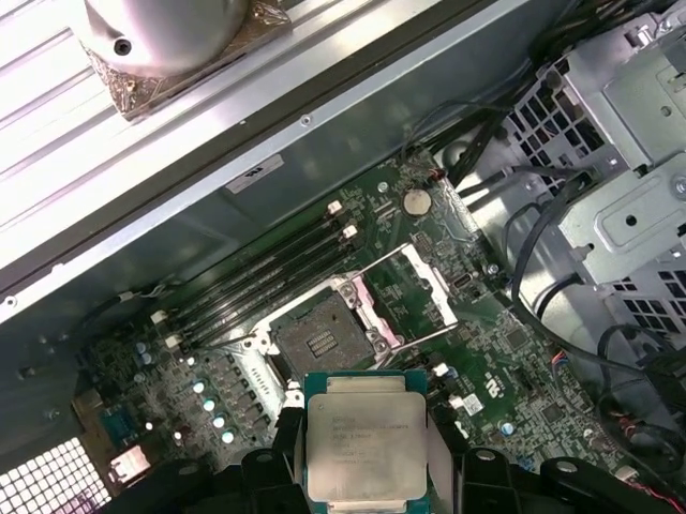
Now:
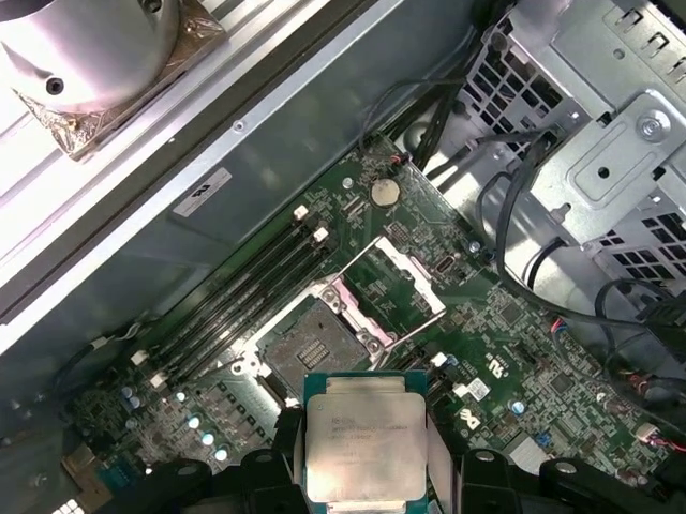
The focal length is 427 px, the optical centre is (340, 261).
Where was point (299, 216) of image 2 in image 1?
[332, 211]
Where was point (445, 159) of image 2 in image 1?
[479, 180]
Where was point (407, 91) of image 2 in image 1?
[455, 110]
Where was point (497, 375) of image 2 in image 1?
[493, 394]
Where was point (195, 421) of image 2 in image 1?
[200, 386]
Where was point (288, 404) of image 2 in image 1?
[290, 387]
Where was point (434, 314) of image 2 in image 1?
[445, 325]
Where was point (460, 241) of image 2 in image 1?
[480, 261]
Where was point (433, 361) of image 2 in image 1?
[435, 370]
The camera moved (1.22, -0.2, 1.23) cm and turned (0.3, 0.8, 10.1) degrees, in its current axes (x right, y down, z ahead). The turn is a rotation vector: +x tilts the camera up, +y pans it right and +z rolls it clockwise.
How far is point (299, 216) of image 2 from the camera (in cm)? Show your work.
In image 1: (332, 211)
Lens distortion: small
With the camera's turn undone = (332, 211) rotated by (-0.3, -0.8, -10.1) degrees = (318, 216)
Disparity in x = 318 - 299 = 19 px
Pixels from centre = 318 - 340 = -22 px
Depth = (focal length · move right - pixels from centre · move ahead) / disparity = (427 · 1.22 - (-22) · 1.23) / 19 = (520.94 - (-27.06)) / 19 = 548 / 19 = 28.8 cm
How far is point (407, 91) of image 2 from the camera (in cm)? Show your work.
In image 1: (455, 110)
Lens distortion: small
With the camera's turn undone = (455, 110) rotated by (-0.3, -0.8, -10.1) degrees = (421, 96)
Disparity in x = 421 - 407 = 14 px
Pixels from centre = 421 - 340 = 81 px
Depth = (focal length · move right - pixels from centre · move ahead) / disparity = (427 · 1.22 - 81 · 1.23) / 14 = (520.94 - 99.63) / 14 = 421.31 / 14 = 30.1 cm
